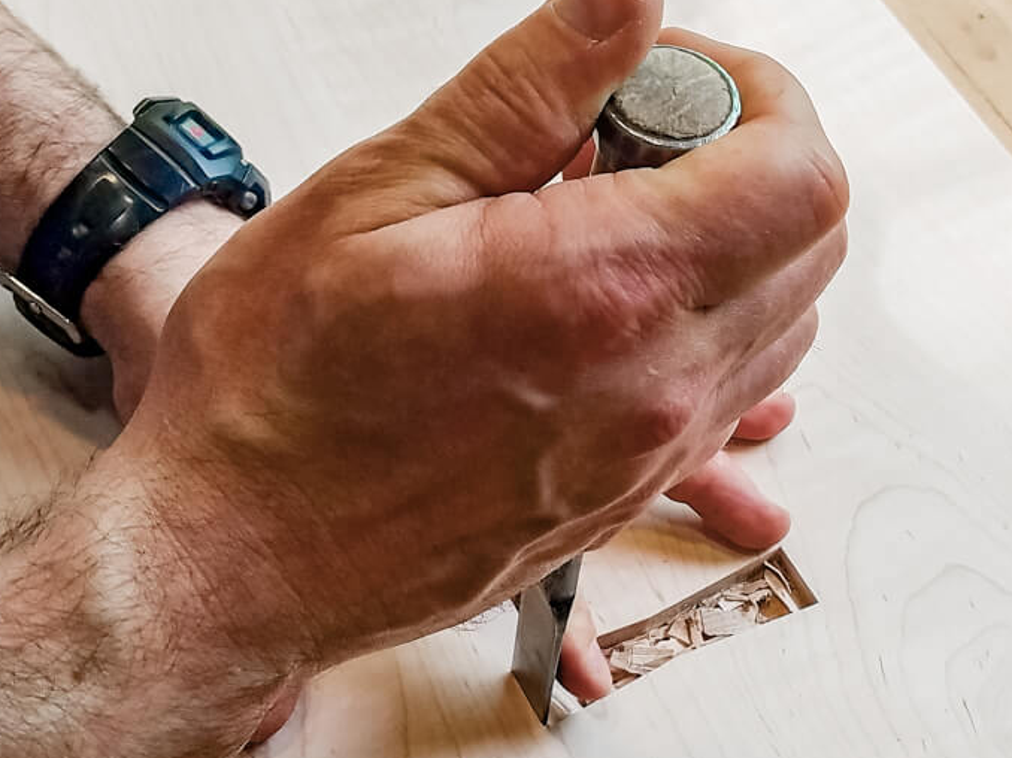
Input: Looking at this photo, would you say point (217, 397) is nearer to the camera than the wristwatch near (126, 209)?
Output: Yes.
Input: Looking at this photo, would you say point (563, 111) is nearer to the camera than point (875, 120)?
Output: Yes.
Input: Find the distance between point (158, 545) and the camera. Measure in inches.
Output: 19.1
Input: Not the pixel distance, the real one: how far is point (875, 120) from the wristwatch near (126, 209), in inches?
Output: 8.5
Input: Find the distance between point (158, 545) and point (563, 111). Measure in inches.
Output: 4.8
